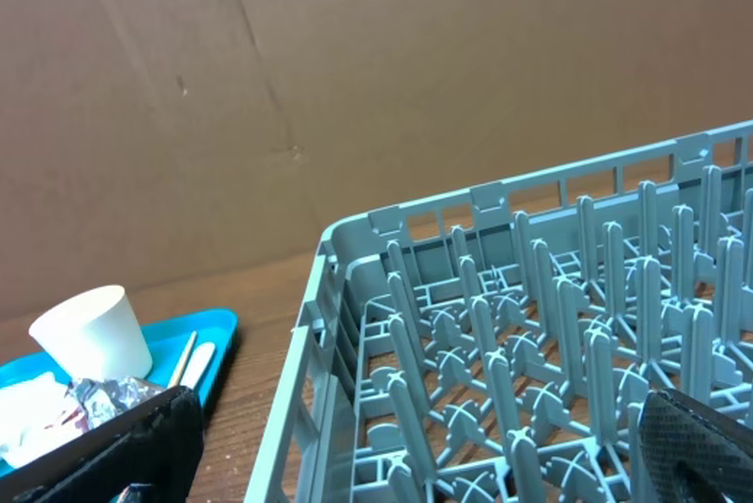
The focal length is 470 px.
**How far are the gripper fingertips from the cup?
A: 36.8 inches B: 24.2 inches C: 16.0 inches D: 55.7 inches**
C: 16.0 inches

